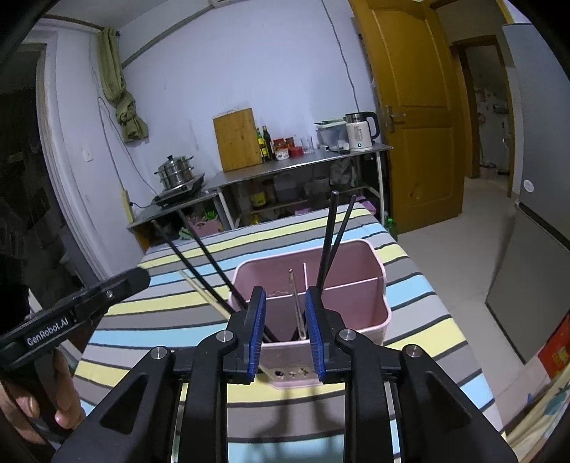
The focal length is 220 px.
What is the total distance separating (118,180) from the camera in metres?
1.209

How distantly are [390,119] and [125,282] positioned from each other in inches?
60.87

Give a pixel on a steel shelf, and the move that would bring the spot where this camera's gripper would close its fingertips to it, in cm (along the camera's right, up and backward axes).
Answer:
[303,160], offset (12.3, 53.0, -117.3)

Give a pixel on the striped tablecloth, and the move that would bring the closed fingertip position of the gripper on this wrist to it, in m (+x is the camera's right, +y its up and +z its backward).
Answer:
(409, 295), offset (0.199, -0.053, -0.170)

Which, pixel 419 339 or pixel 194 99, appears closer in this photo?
pixel 419 339

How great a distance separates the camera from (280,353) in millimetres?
186

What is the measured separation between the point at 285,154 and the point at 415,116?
0.992 meters

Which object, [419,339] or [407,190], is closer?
[419,339]

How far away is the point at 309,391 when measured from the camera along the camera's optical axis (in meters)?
0.221

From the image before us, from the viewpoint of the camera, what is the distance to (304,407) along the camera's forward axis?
0.205m

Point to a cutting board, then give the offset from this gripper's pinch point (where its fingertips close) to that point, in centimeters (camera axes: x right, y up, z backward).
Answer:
[236, 139], offset (-34.7, 78.1, -135.5)

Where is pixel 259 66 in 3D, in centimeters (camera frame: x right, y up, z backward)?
(-17.6, 129.9, -126.4)

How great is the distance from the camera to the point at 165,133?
1.445 metres

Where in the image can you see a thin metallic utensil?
(295, 295)

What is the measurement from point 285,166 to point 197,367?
128.1 cm

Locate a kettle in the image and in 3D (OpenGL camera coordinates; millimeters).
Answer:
(360, 135), at (454, 614, -1132)

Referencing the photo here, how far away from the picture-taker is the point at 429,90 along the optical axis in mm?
1030

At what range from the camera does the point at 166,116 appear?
1.378m

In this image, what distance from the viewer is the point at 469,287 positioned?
0.959m

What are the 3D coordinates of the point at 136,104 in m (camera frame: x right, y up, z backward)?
(-1.228, 1.131, -1.262)

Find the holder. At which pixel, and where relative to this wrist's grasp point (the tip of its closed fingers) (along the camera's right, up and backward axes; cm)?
(360, 249), offset (8.4, 2.6, -10.2)

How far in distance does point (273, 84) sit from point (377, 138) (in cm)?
85.8

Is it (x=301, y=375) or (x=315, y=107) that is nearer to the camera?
(x=301, y=375)
